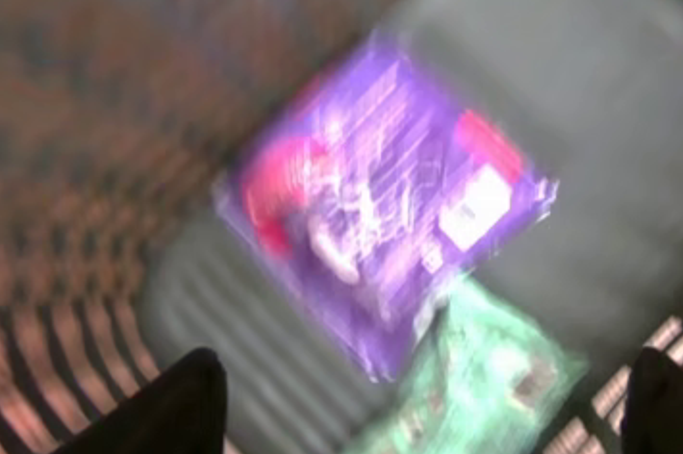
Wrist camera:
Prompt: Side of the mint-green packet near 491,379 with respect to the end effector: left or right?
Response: right

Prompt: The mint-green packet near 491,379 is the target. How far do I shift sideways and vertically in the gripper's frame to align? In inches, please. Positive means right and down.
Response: (1.6, 6.9)

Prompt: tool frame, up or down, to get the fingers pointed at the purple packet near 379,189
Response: down

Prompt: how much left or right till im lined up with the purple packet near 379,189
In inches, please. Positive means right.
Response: -0.7

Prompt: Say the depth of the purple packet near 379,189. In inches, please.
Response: 13.0

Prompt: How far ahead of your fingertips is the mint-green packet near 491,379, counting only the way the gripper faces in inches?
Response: 6.8

